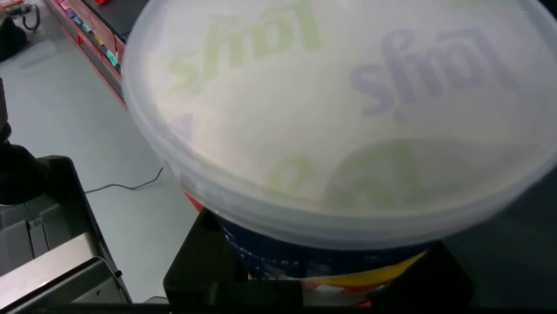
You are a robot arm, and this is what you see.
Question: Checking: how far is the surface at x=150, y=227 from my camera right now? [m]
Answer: 1.292 m.

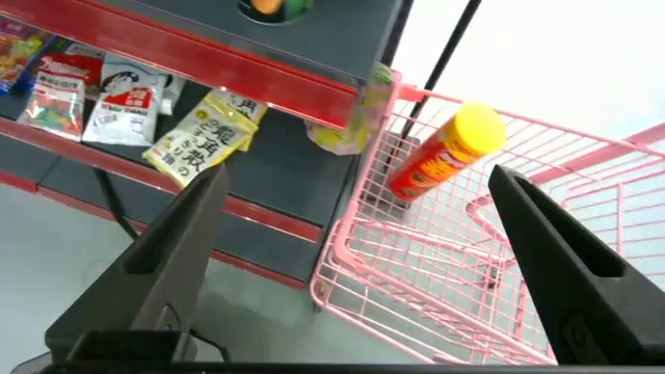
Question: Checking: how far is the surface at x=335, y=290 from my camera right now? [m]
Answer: 1.083 m.

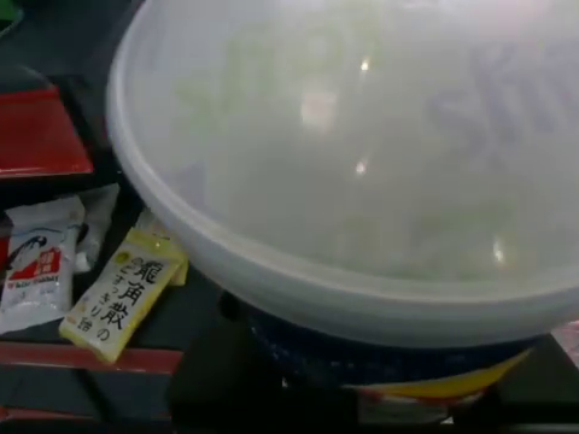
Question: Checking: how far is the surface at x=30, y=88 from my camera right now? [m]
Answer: 0.188 m.

